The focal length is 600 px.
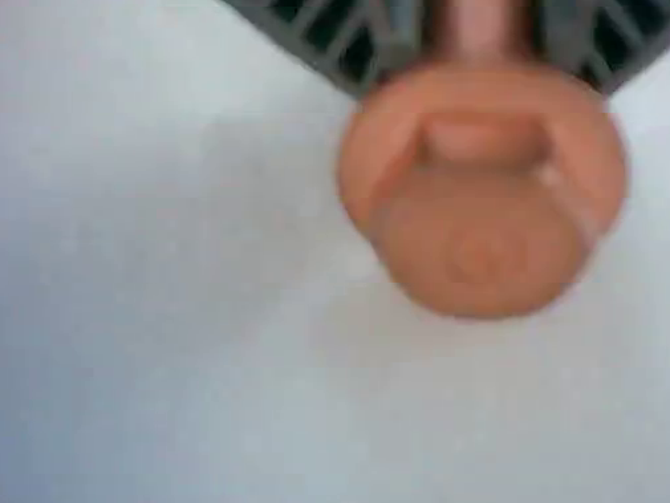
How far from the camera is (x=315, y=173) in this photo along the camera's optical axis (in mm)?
117

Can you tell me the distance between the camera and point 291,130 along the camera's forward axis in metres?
0.11

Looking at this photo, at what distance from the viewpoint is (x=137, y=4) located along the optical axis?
105 millimetres

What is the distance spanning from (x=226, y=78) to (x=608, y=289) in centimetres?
8.3

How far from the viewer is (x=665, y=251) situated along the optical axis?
0.11 meters

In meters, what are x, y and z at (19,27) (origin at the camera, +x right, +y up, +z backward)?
(-0.061, 0.043, -0.114)

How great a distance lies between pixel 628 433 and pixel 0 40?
0.16 meters

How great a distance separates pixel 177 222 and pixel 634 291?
0.10 meters

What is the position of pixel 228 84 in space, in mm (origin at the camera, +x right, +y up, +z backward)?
(-20, 31, -110)

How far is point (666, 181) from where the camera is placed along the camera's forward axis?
0.10 m

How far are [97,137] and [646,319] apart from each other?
117 millimetres

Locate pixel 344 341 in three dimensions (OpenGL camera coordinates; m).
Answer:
(0.002, -0.022, -0.143)

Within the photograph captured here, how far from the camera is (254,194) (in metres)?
0.12

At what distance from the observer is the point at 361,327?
139 millimetres

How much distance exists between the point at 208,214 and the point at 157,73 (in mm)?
32

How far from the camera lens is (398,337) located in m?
0.14

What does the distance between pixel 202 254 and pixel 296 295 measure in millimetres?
24

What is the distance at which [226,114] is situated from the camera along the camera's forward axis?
0.11 meters
